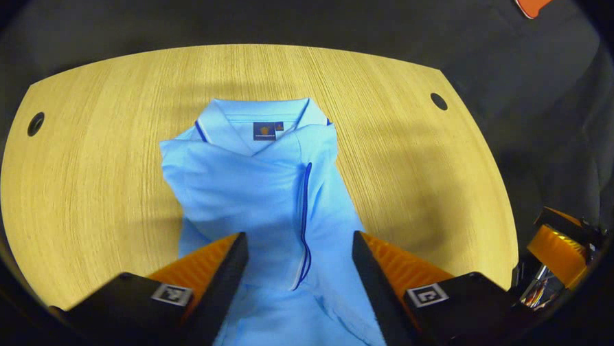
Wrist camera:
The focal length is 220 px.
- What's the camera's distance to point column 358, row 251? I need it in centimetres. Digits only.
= 14.2
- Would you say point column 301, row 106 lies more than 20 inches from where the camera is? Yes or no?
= no
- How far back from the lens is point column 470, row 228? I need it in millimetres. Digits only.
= 310
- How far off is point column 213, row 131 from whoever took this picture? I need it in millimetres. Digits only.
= 256
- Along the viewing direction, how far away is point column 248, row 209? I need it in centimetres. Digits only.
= 23.1
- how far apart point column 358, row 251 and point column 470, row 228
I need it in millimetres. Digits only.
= 320
